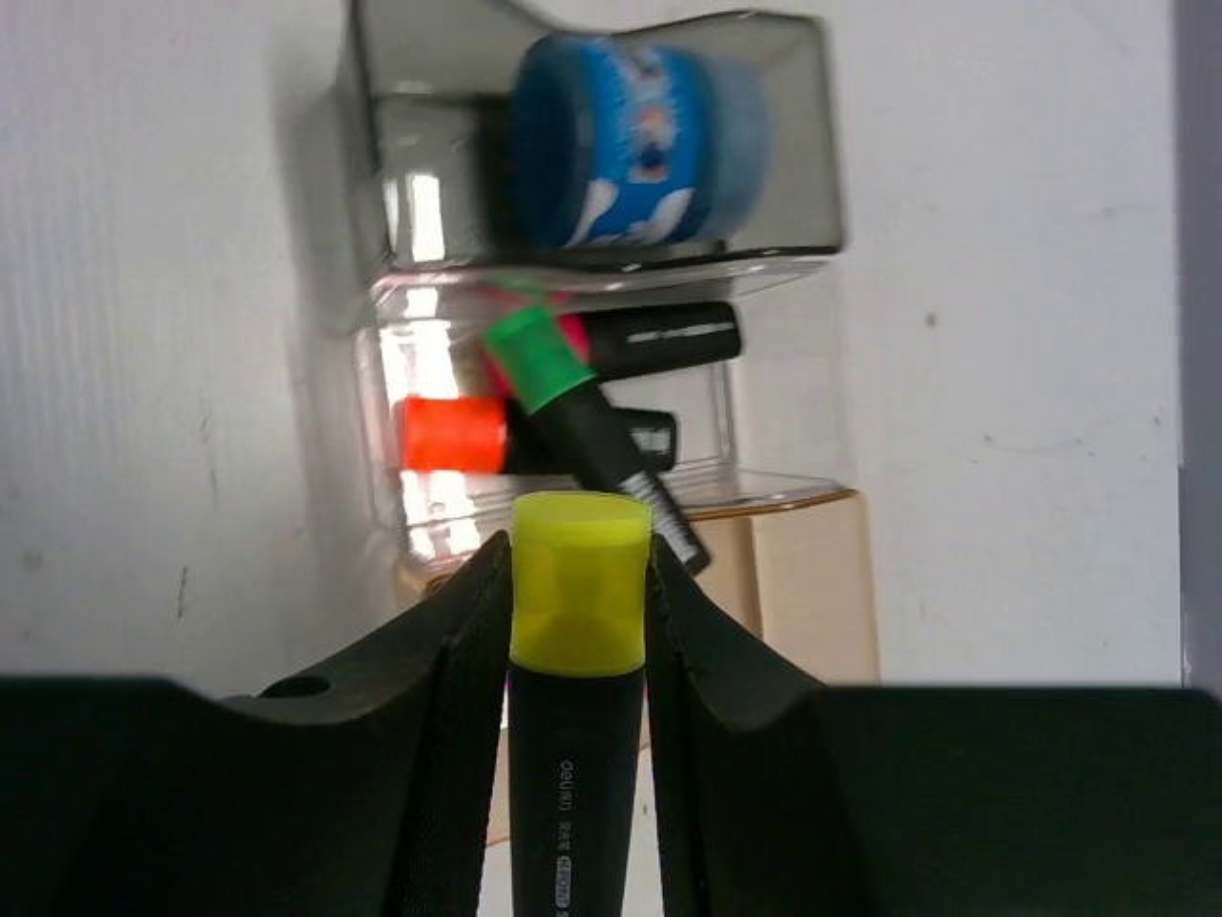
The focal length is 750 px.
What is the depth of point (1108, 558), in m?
0.441
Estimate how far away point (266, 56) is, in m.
0.242
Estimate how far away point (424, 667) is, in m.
0.083
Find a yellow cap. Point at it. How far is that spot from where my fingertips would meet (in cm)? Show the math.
Where the fingertips would meet: at (579, 553), depth ≈ 14.9 cm
Yellow cap: at (579, 543), depth ≈ 13.5 cm
Forward = object depth - fingertip depth = 13.5 - 14.9 = -1.4 cm
Right of the fingertips ≈ 0.1 cm
Down from the fingertips ≈ -0.3 cm
Distance = √(forward² + right² + down²) = √((-1.4)² + 0.1² + (-0.3)²) = 1.4 cm
